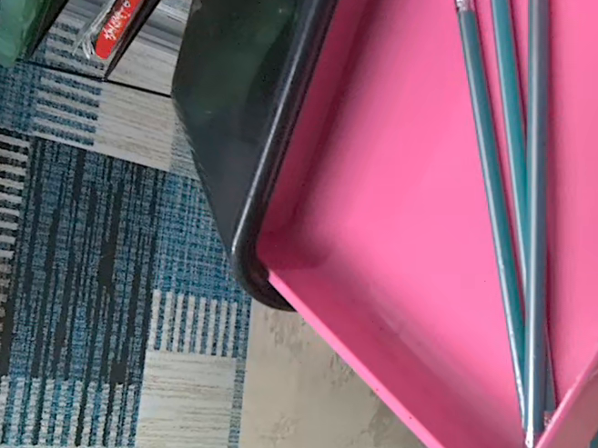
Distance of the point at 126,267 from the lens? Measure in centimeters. 82 centimeters
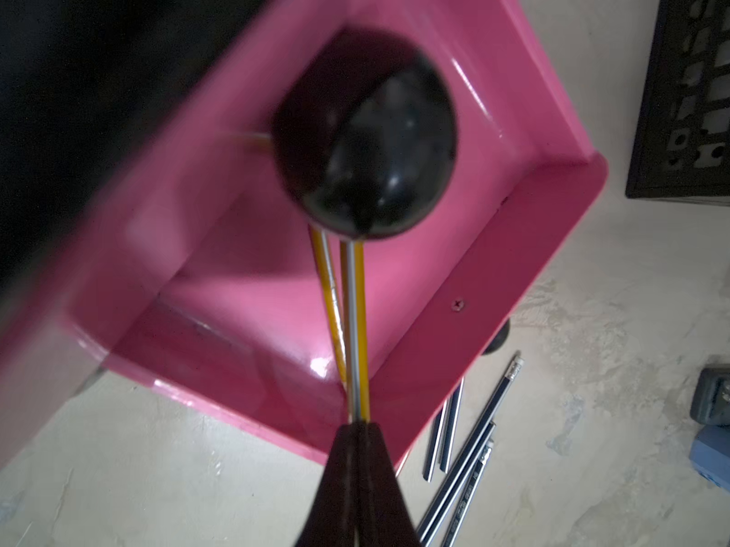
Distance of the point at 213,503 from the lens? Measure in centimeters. 22 centimeters
